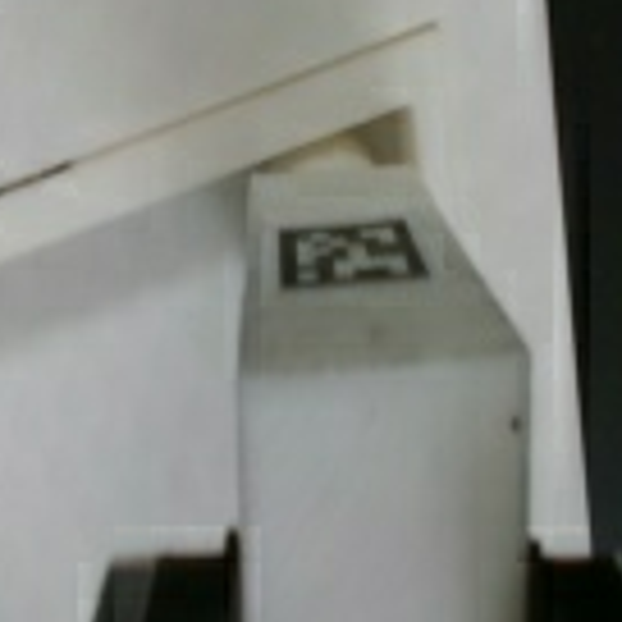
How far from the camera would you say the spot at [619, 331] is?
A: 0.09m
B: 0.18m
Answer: B
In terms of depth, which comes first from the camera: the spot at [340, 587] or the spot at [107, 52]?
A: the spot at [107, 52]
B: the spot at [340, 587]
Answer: B
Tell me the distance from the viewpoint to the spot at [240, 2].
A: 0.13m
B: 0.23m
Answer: A
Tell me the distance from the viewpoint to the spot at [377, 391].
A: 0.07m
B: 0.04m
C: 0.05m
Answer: A
